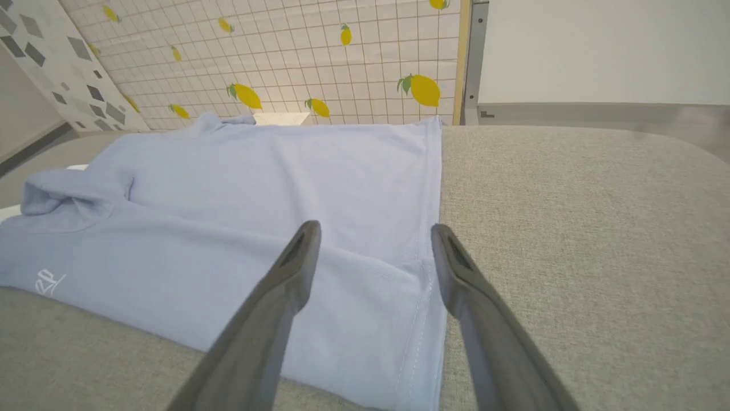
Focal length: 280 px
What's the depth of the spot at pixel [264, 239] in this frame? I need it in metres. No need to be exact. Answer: about 0.23 m
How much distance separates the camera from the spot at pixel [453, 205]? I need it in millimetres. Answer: about 245 mm
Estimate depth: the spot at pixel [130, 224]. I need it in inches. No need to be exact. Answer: about 11 in
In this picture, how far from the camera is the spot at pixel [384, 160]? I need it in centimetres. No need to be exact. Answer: about 31 cm
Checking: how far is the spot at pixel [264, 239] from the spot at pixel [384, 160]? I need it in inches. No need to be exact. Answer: about 6 in
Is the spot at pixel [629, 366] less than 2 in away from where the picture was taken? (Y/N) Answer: N
